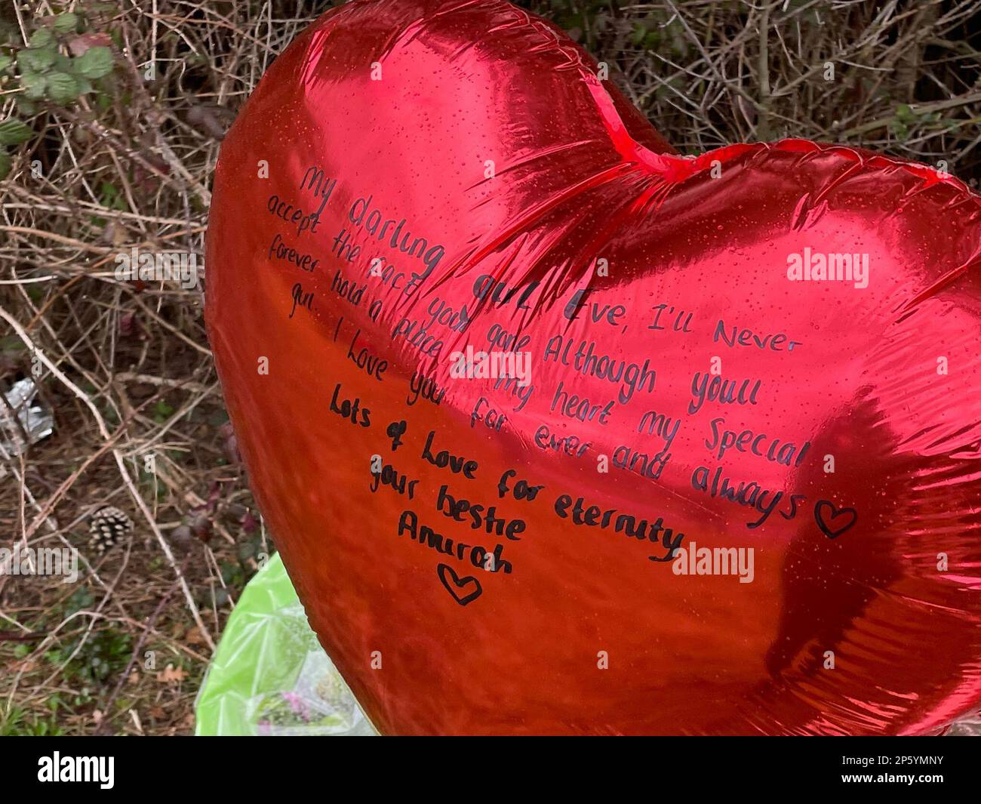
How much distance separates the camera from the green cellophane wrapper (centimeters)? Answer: 135
